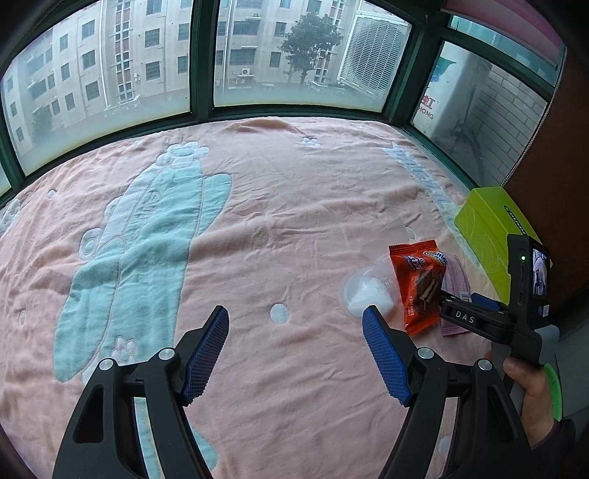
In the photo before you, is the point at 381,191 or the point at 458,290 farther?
the point at 381,191

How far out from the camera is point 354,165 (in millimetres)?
402

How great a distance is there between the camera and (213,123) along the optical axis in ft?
1.412

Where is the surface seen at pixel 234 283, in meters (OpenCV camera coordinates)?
(-0.061, 0.034, 0.228)

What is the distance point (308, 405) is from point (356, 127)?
2.040ft

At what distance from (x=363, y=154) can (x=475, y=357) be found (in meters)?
0.428

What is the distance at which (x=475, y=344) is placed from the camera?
21.5 cm

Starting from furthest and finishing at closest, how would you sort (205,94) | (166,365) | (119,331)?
(205,94)
(119,331)
(166,365)

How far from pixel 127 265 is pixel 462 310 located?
359 millimetres

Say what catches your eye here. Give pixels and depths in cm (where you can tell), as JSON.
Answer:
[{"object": "clear plastic cup", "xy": [368, 291]}, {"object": "pink blanket", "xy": [295, 228], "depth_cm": 28.2}]

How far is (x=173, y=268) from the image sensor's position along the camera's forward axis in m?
0.224

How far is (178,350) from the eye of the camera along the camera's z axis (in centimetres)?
7.5

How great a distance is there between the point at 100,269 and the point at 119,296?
0.173 ft

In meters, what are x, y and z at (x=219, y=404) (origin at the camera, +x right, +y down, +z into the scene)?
(-0.065, 0.133, 0.156)

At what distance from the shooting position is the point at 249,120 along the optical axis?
435 millimetres

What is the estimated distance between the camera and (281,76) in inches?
17.79

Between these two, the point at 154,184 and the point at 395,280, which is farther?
the point at 154,184

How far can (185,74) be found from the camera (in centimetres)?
35.0
